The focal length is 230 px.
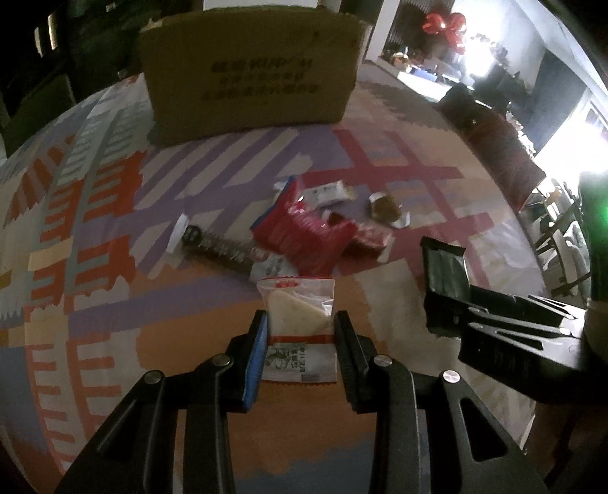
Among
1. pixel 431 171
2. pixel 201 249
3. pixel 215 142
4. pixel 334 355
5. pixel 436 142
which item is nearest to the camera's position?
pixel 334 355

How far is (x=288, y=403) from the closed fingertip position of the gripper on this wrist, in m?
0.067

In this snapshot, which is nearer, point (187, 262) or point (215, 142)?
point (187, 262)

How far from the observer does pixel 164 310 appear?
6.03 inches

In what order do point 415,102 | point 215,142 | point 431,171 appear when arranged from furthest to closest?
point 415,102, point 431,171, point 215,142

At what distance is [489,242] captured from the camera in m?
0.234

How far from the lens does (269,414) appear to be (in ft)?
0.443

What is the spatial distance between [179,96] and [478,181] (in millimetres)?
435

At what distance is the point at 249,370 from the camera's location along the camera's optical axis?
72mm

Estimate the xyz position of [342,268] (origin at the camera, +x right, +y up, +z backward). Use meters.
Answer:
(0.034, -0.008, -0.188)

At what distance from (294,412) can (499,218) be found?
0.376 meters

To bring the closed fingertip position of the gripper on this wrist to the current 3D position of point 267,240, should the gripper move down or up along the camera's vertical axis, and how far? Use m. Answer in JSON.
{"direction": "up", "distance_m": 0.048}

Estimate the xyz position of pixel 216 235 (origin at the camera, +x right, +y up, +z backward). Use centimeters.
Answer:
(-6.4, 1.7, -16.7)

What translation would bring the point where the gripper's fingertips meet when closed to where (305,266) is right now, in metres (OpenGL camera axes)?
(0.003, 0.029, -0.037)

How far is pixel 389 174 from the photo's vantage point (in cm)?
24.7

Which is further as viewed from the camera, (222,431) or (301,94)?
(301,94)

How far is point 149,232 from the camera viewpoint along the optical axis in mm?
177

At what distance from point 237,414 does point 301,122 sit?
1.016 feet

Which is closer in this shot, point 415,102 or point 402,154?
point 402,154

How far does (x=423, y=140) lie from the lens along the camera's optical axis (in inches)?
11.91

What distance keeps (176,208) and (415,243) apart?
23.1 cm

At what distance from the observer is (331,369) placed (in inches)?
4.14

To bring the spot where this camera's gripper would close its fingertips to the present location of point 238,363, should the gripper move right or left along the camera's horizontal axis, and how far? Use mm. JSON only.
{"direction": "left", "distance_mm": 22}

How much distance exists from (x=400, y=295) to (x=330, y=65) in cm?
24.6

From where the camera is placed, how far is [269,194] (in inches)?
8.24

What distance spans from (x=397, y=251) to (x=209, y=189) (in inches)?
7.29

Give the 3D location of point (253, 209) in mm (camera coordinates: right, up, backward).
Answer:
(-42, 43, -200)
